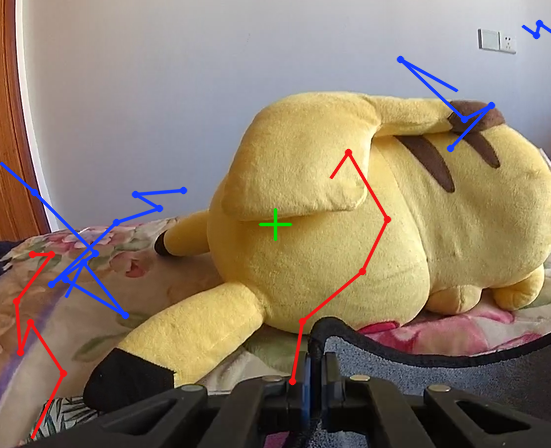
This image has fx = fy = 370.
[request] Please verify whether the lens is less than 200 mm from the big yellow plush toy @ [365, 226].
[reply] No
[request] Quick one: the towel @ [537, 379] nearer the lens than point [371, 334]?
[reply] Yes
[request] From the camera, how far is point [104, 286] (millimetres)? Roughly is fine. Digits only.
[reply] 458
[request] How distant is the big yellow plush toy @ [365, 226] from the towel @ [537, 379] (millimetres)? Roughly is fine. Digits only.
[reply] 186
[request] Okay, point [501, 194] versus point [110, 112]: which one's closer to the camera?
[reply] point [501, 194]
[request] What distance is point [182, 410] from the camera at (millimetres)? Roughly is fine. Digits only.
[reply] 77
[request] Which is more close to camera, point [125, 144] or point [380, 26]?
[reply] point [380, 26]
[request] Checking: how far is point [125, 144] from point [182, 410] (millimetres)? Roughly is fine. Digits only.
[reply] 1462
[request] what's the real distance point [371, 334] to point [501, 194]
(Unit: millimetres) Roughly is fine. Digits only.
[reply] 190
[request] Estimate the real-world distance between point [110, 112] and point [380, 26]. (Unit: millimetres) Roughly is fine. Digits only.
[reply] 1066
